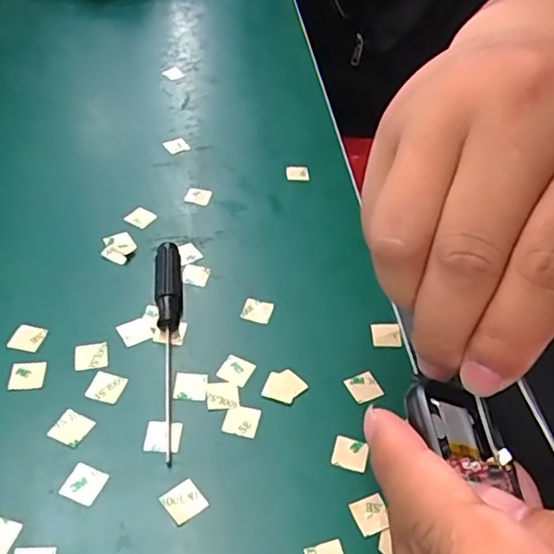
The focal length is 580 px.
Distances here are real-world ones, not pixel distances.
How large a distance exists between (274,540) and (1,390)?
0.481ft

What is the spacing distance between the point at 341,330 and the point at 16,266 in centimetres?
18.8

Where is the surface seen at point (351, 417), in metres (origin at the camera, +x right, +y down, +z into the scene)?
(0.036, 0.068, 0.276)

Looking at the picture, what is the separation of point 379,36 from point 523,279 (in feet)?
2.698

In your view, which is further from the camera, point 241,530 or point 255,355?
point 255,355

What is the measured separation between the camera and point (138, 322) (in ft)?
1.010

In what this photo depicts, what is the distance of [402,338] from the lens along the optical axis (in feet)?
1.024

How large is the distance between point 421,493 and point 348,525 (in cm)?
12.2

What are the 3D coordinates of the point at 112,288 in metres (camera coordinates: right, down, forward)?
(-0.092, 0.007, 0.325)

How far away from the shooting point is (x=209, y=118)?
0.457 metres

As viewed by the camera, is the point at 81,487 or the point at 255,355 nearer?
the point at 81,487

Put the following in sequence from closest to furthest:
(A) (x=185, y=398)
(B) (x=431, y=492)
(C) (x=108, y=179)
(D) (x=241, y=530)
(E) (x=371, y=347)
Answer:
1. (B) (x=431, y=492)
2. (D) (x=241, y=530)
3. (A) (x=185, y=398)
4. (E) (x=371, y=347)
5. (C) (x=108, y=179)

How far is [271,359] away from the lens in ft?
0.974

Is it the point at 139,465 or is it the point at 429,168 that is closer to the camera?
the point at 429,168

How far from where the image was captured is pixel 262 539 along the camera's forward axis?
0.231 metres

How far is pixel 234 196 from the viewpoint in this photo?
15.50 inches

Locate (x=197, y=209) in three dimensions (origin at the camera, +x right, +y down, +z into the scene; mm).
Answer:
(-51, -43, 380)

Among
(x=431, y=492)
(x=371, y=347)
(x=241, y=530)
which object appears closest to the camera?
(x=431, y=492)

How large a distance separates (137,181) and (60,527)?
232mm

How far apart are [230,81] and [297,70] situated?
0.064 m

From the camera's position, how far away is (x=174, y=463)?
0.252 metres

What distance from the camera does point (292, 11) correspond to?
0.619 metres

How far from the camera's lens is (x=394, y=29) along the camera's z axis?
0.877 m
